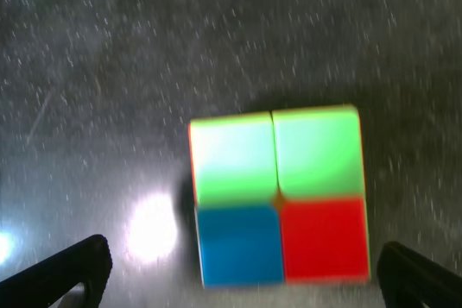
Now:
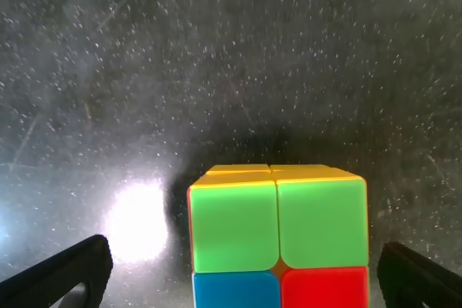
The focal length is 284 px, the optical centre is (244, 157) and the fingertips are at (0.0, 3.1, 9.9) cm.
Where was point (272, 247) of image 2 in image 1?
[270, 176]
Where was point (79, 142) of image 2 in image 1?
[90, 113]
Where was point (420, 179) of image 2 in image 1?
[420, 137]
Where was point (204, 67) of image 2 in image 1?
[205, 37]
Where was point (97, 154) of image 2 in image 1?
[106, 124]
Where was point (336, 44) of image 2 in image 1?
[331, 9]
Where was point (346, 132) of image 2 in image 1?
[345, 93]
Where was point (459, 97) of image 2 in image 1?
[456, 55]
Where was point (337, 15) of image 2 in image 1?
out of view
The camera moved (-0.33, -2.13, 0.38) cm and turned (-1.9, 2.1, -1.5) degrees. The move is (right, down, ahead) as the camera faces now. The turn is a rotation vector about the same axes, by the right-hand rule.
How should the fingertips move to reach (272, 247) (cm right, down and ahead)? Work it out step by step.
In image 1: (270, 176)
Lens distortion: small
With the camera's turn undone = (270, 176) rotated by (1.9, -2.1, 1.5) degrees = (259, 167)
Disparity in y = 167 − 247 = -80 px
Pixels from centre = 167 − 157 = 10 px
Depth = (focal length × move down − pixels from centre × move ahead) ÷ disparity = (284 × (-2.13) − 10 × 0.38) ÷ (-80) = (-604.92 − 3.8) ÷ (-80) = -608.72 ÷ (-80) = 7.6 cm
Right of the camera = (x − centre x) × depth ÷ focal length = (272 − 244) × 7.6 ÷ 284 = 0.7 cm
Down from the camera = (y − centre y) × depth ÷ focal length = (247 − 157) × 7.6 ÷ 284 = 2.4 cm
From the fingertips = (right, down, depth) − fingertips = (0.7, 2.4, 7.6) − (0.0, 3.1, 9.9) = (0.7, -0.7, -2.3) cm
Between the fingers? maybe
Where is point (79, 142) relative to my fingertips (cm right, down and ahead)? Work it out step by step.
In image 1: (90, 113)
Lens distortion: small
With the camera's turn undone = (90, 113) rotated by (1.9, -2.1, 1.5) degrees = (77, 98)
Disparity in y = 98 − 142 = -44 px
Pixels from centre = 98 − 157 = -59 px
Depth = (focal length × move down − pixels from centre × move ahead) ÷ disparity = (284 × (-2.13) − (-59) × 0.38) ÷ (-44) = (-604.92 − (-22.42)) ÷ (-44) = -582.5 ÷ (-44) = 13.2 cm
Right of the camera = (x − centre x) × depth ÷ focal length = (79 − 244) × 13.2 ÷ 284 = -7.7 cm
Down from the camera = (y − centre y) × depth ÷ focal length = (142 − 157) × 13.2 ÷ 284 = -0.7 cm
From the fingertips = (right, down, depth) − fingertips = (-7.7, -0.7, 13.2) − (0.0, 3.1, 9.9) = (-7.7, -3.8, 3.3) cm
Between the fingers? no
